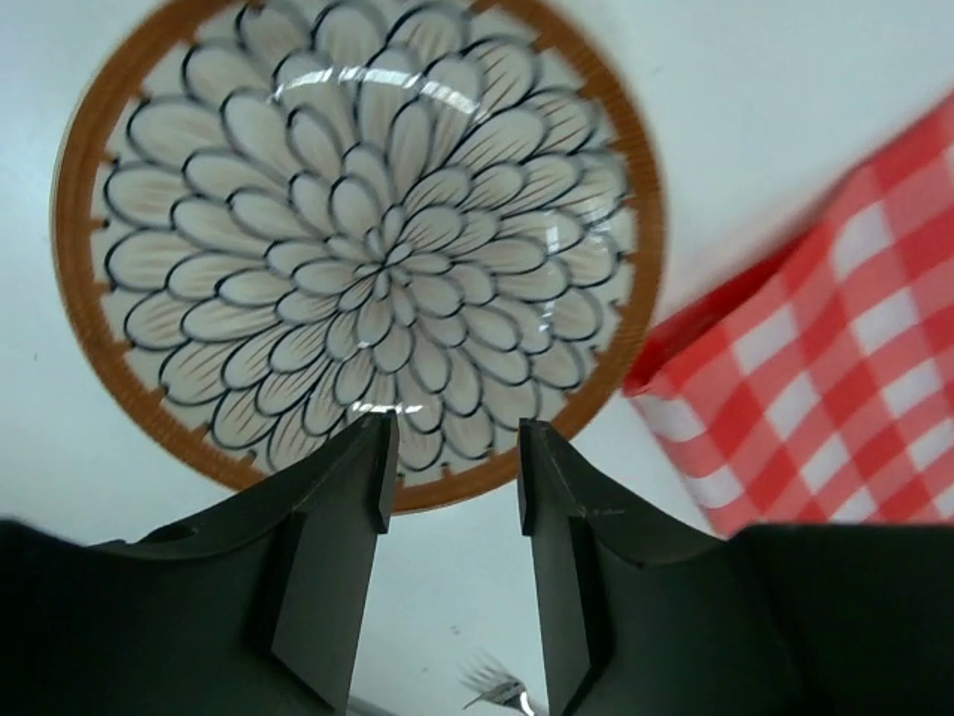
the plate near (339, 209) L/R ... left
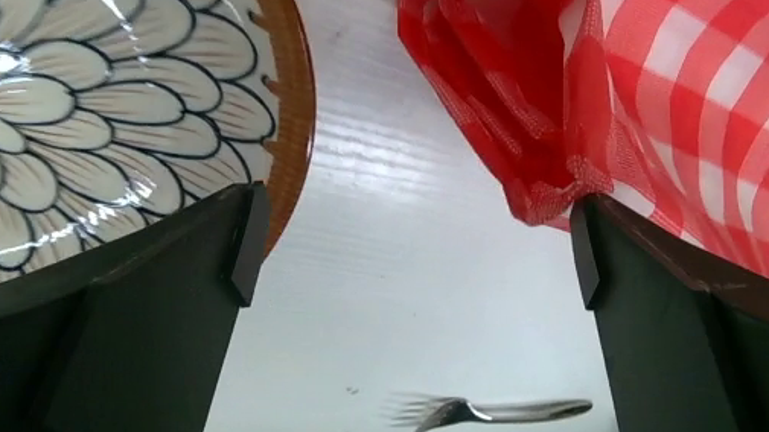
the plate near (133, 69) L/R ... left
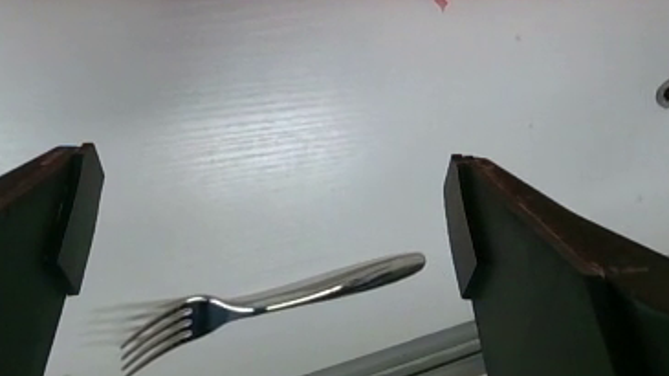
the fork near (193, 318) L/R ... left
